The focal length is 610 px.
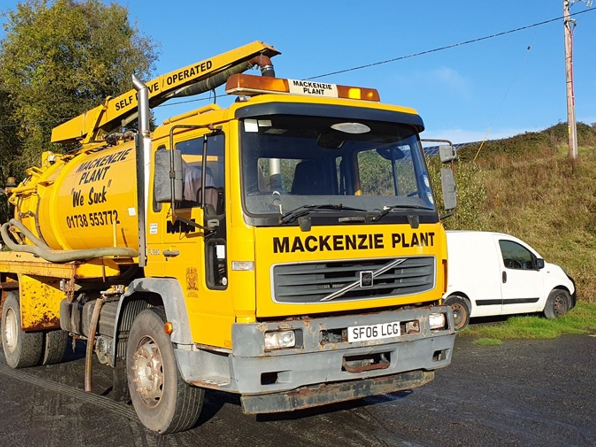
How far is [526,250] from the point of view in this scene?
1198 cm

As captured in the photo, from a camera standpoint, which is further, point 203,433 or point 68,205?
point 68,205

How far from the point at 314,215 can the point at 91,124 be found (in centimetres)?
498

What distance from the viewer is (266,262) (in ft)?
15.0

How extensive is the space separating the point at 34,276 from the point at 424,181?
5584 millimetres

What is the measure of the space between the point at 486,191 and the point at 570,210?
245 cm

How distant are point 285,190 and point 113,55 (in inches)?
1119

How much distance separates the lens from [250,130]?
4.90 meters

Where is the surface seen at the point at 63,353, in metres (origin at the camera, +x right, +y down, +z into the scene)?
(-3.49, 1.93, 8.76)

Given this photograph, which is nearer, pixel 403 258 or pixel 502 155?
pixel 403 258

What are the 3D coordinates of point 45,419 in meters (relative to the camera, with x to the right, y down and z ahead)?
(-2.55, 1.99, 5.91)

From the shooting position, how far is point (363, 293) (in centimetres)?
506

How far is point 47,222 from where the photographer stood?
8.15m

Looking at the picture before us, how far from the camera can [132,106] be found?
7504mm

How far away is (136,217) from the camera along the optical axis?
600 centimetres

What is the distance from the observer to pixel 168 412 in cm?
515

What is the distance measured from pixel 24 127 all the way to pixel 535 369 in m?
28.7

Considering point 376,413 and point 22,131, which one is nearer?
point 376,413

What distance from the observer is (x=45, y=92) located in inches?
1149

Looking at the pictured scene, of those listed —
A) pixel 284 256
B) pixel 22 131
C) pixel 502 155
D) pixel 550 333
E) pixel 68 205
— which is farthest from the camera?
pixel 22 131

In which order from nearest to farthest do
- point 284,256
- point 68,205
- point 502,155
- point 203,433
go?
point 284,256, point 203,433, point 68,205, point 502,155

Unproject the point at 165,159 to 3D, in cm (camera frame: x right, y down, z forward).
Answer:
(-109, -52, 492)

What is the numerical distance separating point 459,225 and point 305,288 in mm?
12072
